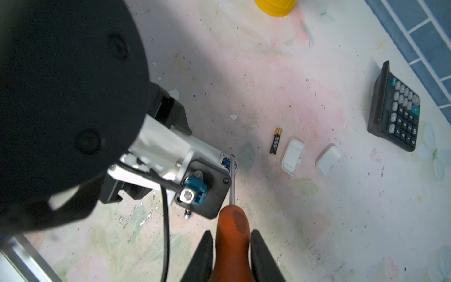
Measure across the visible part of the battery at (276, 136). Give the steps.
Physical size ≈ 4.3 cm
Edge pixels: (272, 153), (279, 127)
Apparent size = √((279 - 272)² + (153 - 127)²) = 27 px
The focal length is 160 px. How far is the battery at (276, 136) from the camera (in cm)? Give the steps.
Distance from the camera = focal length · physical size / apparent size = 160 · 4.3 / 27 = 25.5 cm
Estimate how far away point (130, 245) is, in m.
0.22
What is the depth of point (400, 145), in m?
0.31
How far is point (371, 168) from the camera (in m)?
0.31
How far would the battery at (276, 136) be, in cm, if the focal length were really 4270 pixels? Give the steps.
Distance from the camera = focal length · physical size / apparent size = 4270 · 4.3 / 27 = 680.0 cm
